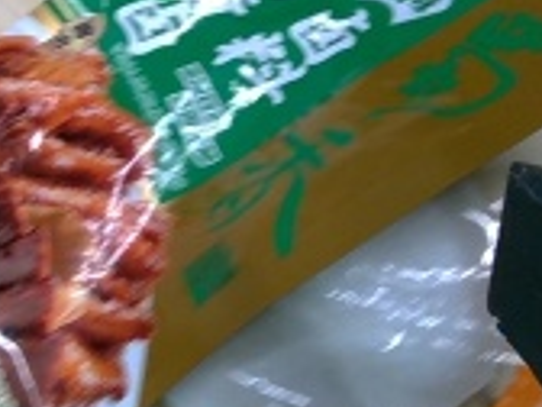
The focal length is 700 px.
How far off is the green packet near 201,101 from the spot at 4,214? [cm]
Answer:
Approximately 6.9 cm.
What's the distance from my viewpoint to the spot at 104,163? [cm]
Answer:
Approximately 20.4 cm.
Please compare the spot at 211,405 and the green packet near 201,101 and say which is nearer to the camera.
Answer:
The spot at 211,405.
Measure how far the spot at 211,405 and the spot at 391,88 are from each other. [cm]
Answer:
Approximately 9.4 cm.
